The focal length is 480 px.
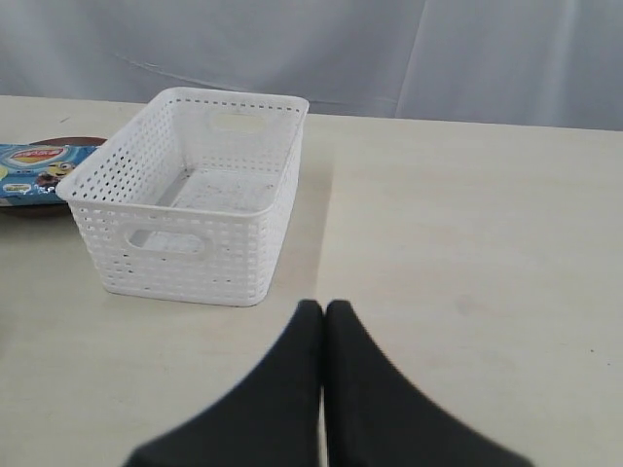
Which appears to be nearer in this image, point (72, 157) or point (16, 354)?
point (16, 354)

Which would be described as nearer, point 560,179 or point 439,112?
point 560,179

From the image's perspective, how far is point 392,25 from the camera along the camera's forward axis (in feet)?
3.12

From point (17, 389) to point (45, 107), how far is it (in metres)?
0.48

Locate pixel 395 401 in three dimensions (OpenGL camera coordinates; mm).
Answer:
(13, -28, -73)

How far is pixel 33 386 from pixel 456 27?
0.92 m

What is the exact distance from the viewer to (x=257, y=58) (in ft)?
3.22

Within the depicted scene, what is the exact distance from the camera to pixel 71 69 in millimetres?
969

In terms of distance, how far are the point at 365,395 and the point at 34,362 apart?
0.32 m

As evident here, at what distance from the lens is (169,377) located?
0.32 metres

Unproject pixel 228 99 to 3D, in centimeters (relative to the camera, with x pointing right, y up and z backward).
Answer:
(-8.3, 11.7, -48.8)

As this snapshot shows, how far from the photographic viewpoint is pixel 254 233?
0.32m

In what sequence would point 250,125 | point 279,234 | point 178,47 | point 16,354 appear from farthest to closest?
1. point 178,47
2. point 250,125
3. point 279,234
4. point 16,354

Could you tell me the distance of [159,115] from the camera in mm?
464

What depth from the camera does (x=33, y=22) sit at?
917 mm

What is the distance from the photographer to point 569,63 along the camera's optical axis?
3.143ft

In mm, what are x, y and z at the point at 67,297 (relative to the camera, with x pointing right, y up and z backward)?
(-186, -63, -370)

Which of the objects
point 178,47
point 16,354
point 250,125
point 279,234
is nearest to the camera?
point 16,354

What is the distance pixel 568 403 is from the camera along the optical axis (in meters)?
0.31

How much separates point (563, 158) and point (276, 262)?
1.337ft

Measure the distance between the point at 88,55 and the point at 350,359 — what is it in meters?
1.04

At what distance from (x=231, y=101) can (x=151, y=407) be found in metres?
0.30

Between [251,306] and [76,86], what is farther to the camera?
[76,86]
